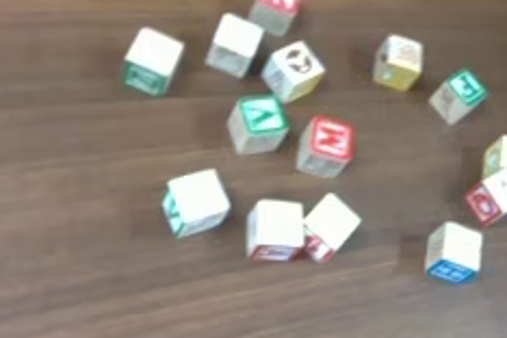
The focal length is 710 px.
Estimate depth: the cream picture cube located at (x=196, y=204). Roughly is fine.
Around 44 cm.
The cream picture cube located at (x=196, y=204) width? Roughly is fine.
Around 4 cm across.
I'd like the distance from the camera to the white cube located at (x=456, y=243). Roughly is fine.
Looks like 50 cm.
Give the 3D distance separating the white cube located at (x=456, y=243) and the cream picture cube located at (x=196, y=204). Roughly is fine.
Estimated: 18 cm.
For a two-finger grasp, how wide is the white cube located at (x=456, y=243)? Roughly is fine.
That'd be about 4 cm.
